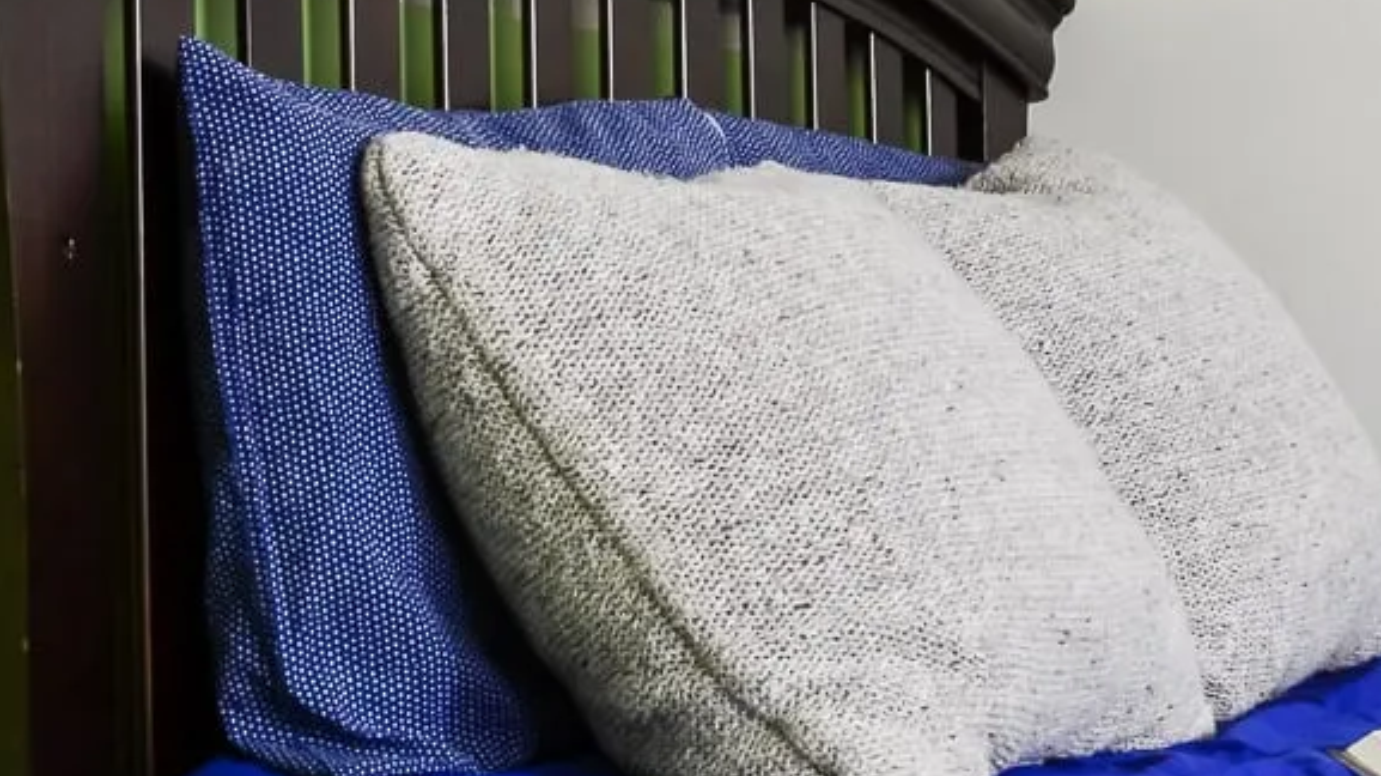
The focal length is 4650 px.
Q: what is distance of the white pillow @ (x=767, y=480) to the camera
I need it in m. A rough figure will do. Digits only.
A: 2.88
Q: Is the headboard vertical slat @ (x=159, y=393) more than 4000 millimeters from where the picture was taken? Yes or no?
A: no
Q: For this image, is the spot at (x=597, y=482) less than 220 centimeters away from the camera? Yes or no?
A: no
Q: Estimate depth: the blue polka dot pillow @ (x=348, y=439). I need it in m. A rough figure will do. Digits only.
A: 2.91
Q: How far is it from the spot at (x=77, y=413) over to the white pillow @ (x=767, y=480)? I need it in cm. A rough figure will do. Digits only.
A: 43
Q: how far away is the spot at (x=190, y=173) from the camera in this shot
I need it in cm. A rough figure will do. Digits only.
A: 293
